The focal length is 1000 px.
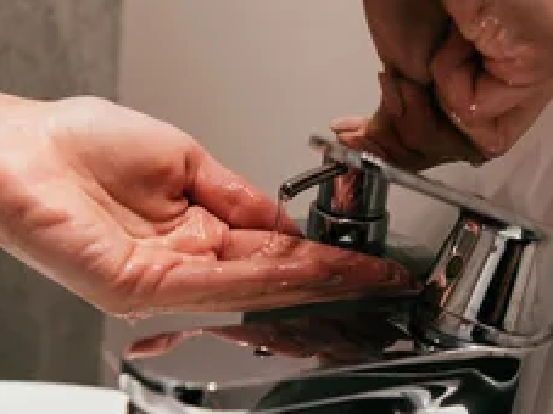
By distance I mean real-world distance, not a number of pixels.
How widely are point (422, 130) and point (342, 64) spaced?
123mm

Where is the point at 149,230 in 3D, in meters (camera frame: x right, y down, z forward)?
(-0.06, 0.01, 0.49)

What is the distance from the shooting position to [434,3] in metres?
0.44

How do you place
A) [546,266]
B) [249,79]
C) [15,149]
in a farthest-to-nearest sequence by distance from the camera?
[249,79] → [15,149] → [546,266]

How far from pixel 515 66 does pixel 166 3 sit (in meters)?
0.42

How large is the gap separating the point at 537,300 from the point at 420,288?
0.19 feet

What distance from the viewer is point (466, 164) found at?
0.50 meters

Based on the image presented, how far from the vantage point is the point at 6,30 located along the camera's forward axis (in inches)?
31.2

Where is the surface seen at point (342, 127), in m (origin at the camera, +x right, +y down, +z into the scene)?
(0.03, -0.04, 0.49)

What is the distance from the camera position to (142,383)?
1.08 feet

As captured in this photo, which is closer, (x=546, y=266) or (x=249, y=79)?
(x=546, y=266)

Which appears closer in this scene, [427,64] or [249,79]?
[427,64]

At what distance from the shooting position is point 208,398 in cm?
33

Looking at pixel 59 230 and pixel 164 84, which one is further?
pixel 164 84

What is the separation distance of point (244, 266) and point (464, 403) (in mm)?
107

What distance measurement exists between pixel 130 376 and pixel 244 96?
36cm

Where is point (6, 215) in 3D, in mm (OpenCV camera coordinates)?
(-121, 4, 442)

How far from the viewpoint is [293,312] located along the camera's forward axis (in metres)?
0.43

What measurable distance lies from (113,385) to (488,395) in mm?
552

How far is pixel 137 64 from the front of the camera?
2.71ft

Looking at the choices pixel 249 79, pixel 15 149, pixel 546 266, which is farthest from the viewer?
pixel 249 79

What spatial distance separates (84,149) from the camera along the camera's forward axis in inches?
18.8

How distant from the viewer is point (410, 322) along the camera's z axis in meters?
0.42
